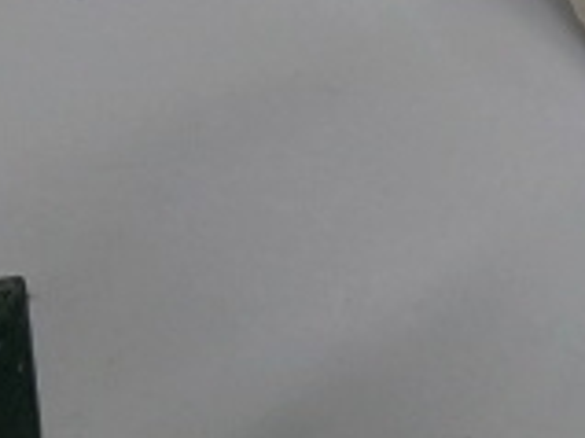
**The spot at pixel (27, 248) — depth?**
Maybe 16 cm.

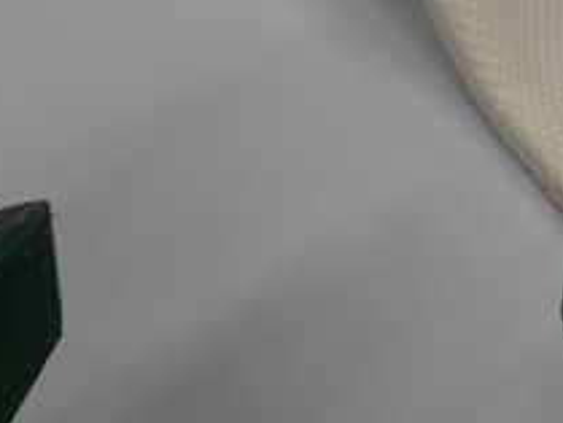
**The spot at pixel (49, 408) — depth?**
Maybe 13 cm.

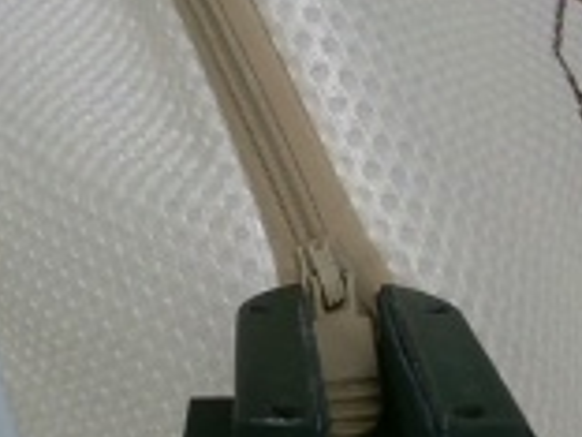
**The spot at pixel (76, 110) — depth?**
Maybe 13 cm.

